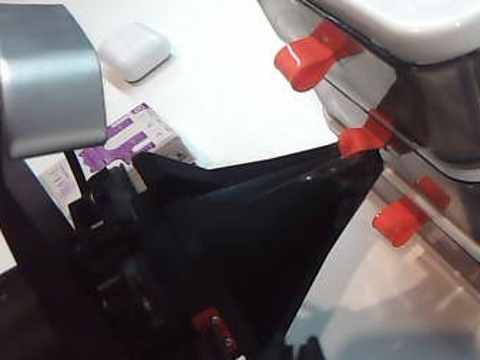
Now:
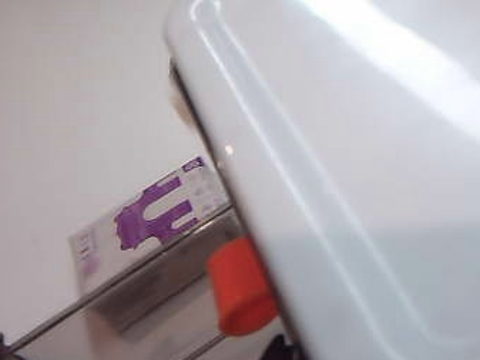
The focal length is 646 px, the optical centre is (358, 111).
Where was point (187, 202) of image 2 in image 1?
[141, 133]
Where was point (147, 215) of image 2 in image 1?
[108, 146]
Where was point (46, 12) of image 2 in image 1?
out of view
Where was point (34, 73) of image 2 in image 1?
out of view
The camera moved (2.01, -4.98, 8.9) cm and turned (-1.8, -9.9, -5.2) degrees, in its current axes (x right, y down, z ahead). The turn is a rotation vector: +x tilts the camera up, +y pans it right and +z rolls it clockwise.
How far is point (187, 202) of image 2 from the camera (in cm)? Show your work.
In image 1: (141, 133)
Lens distortion: small
Without the rotation = (141, 133) rotated by (1.8, 9.9, 5.2) degrees = (259, 98)
Parallax in y = 98 - 202 = -104 px
Pixels from centre = 98 - 111 = -13 px
Depth = (focal length × move down - pixels from centre × move ahead) / parallax = (646 × (-4.98) - (-13) × 8.9) / (-104) = (-3217.08 - (-115.7)) / (-104) = -3101.38 / (-104) = 29.8 cm
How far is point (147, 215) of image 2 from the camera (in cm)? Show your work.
In image 1: (108, 146)
Lens distortion: small
Without the rotation = (108, 146) rotated by (1.8, 9.9, 5.2) degrees = (228, 108)
Parallax in y = 108 - 215 = -107 px
Pixels from centre = 108 - 111 = -3 px
Depth = (focal length × move down - pixels from centre × move ahead) / parallax = (646 × (-4.98) - (-3) × 8.9) / (-107) = (-3217.08 - (-26.7)) / (-107) = -3190.38 / (-107) = 29.8 cm
